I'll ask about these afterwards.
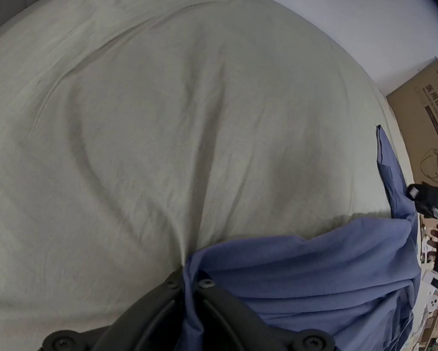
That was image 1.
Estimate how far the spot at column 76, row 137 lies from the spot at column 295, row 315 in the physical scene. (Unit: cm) Around 21.4cm
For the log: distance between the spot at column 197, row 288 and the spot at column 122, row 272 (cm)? Around 5.9cm
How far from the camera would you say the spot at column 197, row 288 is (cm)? Around 7.4cm
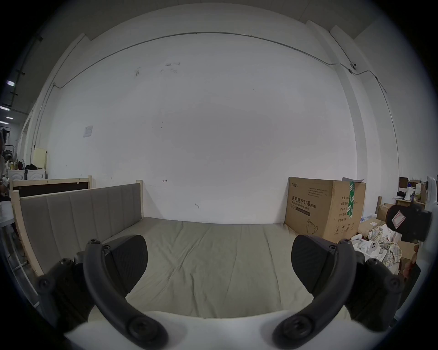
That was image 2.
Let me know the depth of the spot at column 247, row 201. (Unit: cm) Around 123.1cm
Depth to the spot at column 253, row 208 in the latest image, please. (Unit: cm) Around 123.4cm
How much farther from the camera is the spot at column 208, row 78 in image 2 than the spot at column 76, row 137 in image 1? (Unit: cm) 109.9cm
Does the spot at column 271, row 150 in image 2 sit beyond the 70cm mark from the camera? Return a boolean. True
